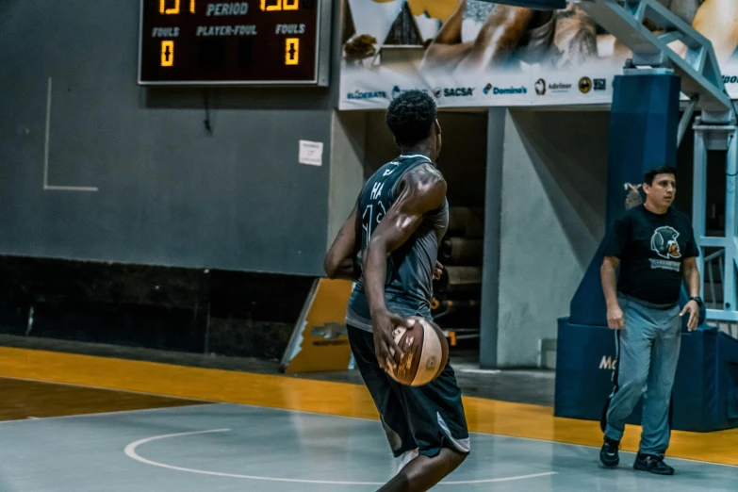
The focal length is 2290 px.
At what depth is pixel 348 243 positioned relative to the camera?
1035 cm

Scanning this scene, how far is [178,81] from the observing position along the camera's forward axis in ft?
94.6

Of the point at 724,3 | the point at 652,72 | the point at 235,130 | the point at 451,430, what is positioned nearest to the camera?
the point at 451,430

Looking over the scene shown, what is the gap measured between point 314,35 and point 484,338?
161 inches

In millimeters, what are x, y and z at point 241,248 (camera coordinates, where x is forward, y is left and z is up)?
(29159, 1620, -30)

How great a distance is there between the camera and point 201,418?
19005 mm

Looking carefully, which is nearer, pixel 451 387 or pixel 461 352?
pixel 451 387

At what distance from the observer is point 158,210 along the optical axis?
30.3 meters

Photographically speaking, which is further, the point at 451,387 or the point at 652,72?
the point at 652,72

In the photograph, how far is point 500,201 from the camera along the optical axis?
26.2 m

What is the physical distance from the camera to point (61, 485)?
13711mm

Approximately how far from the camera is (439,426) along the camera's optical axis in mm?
9846

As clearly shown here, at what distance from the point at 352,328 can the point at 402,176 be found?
0.76 meters

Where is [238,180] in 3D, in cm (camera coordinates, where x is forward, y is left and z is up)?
(2922, 166, 84)

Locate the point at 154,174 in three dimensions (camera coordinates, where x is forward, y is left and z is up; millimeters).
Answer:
(30392, 2852, 944)

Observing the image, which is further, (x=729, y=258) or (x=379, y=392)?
(x=729, y=258)

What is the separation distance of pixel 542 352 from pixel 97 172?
24.6 feet

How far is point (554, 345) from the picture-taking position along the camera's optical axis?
2710cm

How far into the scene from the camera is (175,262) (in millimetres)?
30084

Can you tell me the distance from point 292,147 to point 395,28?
2.36 m

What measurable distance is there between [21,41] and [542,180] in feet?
30.2

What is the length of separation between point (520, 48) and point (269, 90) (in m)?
4.44

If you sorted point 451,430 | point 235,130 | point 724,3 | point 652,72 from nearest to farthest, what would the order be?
point 451,430 < point 652,72 < point 724,3 < point 235,130
